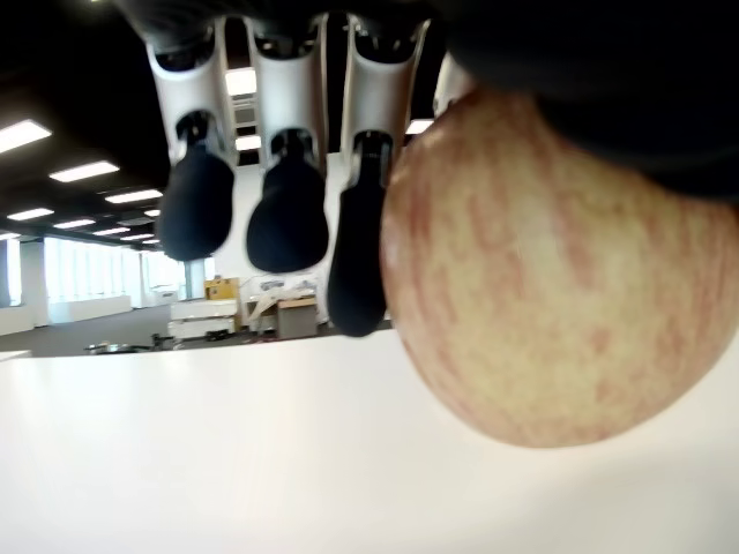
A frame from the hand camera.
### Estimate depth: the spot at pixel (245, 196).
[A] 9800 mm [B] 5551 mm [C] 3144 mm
[B] 5551 mm

